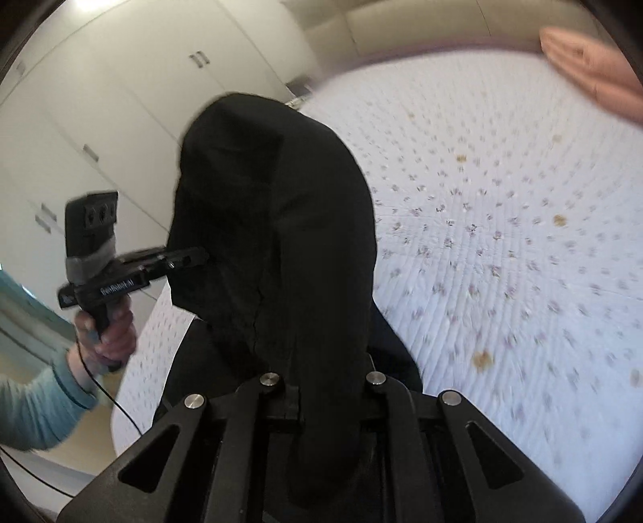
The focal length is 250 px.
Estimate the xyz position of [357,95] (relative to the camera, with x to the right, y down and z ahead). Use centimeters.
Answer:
(12.4, -55.5, 66.0)

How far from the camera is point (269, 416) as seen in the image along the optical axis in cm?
6.8

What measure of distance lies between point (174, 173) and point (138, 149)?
0.284 m

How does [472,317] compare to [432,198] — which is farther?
[432,198]

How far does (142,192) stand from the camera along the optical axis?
1.060m

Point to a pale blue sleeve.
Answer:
(44,402)

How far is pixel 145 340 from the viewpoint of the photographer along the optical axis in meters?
0.479

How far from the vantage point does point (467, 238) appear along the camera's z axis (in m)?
0.248

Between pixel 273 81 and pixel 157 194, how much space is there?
109.7cm

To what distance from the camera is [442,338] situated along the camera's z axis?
20.7 cm

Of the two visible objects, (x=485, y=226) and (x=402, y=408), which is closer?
(x=402, y=408)

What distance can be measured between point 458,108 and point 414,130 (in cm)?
13.4

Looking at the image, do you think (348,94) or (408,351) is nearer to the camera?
(408,351)

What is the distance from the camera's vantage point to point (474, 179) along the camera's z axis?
285mm

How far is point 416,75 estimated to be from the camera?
1.941 feet

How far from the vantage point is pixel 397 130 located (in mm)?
438

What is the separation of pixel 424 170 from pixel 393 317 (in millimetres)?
240

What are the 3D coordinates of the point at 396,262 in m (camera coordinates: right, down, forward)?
(0.089, -0.005, 0.281)
